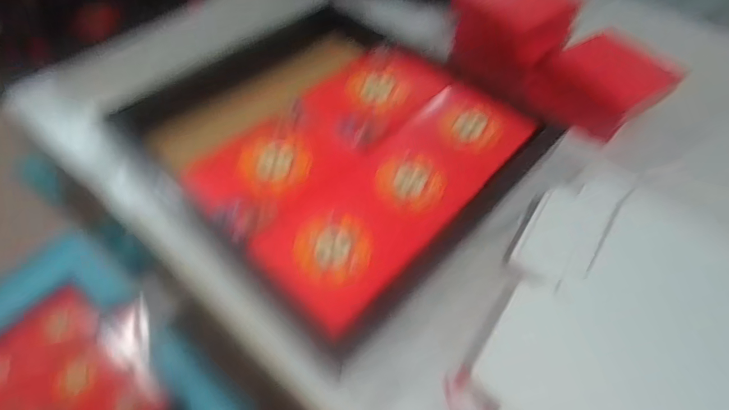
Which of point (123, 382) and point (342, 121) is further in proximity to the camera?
point (123, 382)

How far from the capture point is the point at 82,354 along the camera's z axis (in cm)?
92.4

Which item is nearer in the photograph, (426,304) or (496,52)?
(426,304)

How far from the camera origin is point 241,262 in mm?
448

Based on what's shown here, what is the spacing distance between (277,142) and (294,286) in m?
0.19

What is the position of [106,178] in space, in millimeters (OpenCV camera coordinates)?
(-329, -34, 532)

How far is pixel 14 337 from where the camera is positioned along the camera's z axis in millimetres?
918

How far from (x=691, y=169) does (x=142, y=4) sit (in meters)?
1.10

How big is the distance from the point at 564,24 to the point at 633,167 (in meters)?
0.28

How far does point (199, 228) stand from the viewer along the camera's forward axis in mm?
462

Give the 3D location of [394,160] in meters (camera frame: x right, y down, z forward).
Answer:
(0.034, -0.053, 0.530)

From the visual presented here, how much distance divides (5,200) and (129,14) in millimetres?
764

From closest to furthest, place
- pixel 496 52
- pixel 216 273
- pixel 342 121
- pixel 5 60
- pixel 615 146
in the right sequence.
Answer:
pixel 216 273, pixel 342 121, pixel 496 52, pixel 615 146, pixel 5 60

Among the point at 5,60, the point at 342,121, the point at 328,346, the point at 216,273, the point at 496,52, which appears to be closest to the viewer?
the point at 328,346

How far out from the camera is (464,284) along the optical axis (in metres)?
0.48

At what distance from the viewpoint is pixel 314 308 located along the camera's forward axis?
425 millimetres

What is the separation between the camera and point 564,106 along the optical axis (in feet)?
2.09

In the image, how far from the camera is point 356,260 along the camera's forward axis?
1.480 feet

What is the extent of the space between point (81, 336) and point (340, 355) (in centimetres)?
82.4

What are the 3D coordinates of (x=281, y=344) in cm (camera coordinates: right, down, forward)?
(-8.3, 13.7, 42.8)

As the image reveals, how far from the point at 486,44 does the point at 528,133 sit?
0.549 feet

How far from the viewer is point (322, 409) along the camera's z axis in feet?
1.36

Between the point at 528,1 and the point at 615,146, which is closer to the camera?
the point at 528,1
